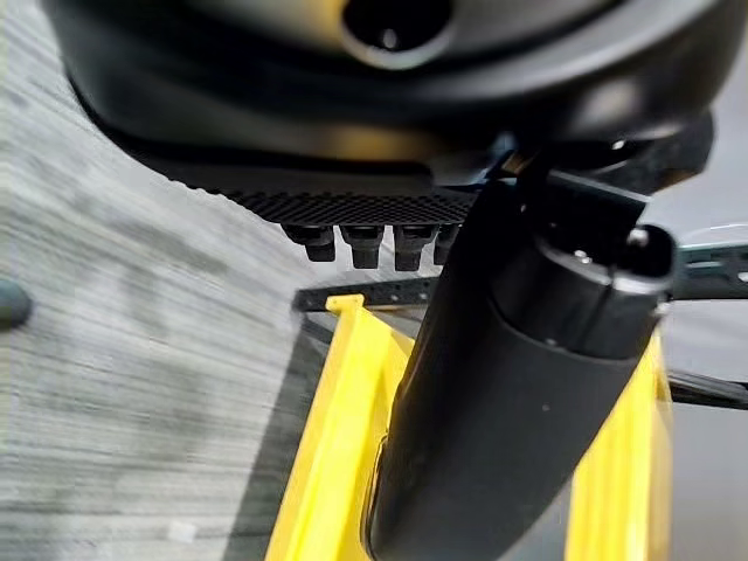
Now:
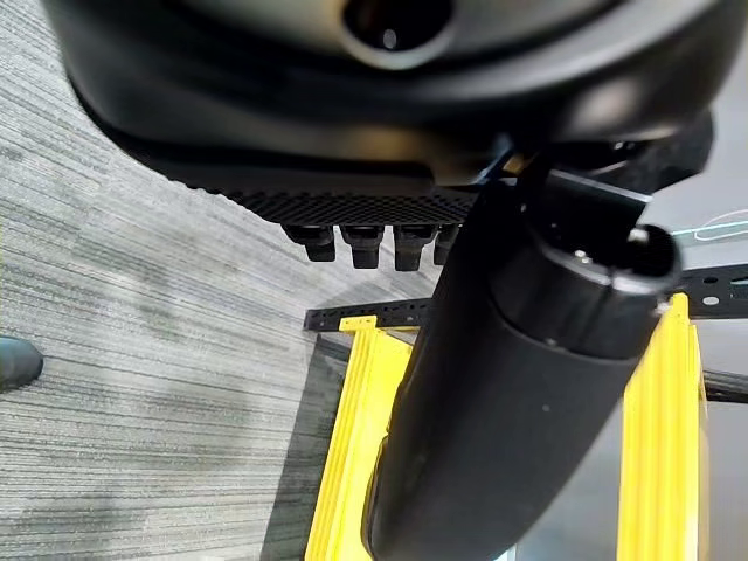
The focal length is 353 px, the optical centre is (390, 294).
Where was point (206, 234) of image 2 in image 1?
[201, 205]
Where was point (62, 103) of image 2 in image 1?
hidden
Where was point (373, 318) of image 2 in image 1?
[360, 297]
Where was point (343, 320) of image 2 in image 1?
[330, 299]
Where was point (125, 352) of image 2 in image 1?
[112, 312]
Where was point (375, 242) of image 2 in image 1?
on the gripper
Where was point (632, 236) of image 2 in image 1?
on the gripper
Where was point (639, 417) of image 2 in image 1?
hidden
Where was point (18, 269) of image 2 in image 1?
[13, 219]
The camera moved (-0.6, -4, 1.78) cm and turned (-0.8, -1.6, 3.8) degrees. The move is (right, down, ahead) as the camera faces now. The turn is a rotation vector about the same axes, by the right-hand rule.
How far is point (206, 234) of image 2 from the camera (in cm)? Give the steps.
In image 1: (201, 205)
Lens distortion: small
Corrected for the turn = (201, 205) rotated by (0.8, 1.6, -3.8) degrees = (207, 213)
Parallax in y = 213 - 234 = -21 px
Pixels from centre = 213 - 294 = -81 px
Depth = (focal length * move down - pixels from centre * move ahead) / parallax = (353 * (-4) - (-81) * 1.78) / (-21) = (-1412 - (-144.18)) / (-21) = -1267.82 / (-21) = 60.4 cm
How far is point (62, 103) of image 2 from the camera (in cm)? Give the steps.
In image 1: hidden, so can't triangulate
Depth by eye: about 50.1 cm
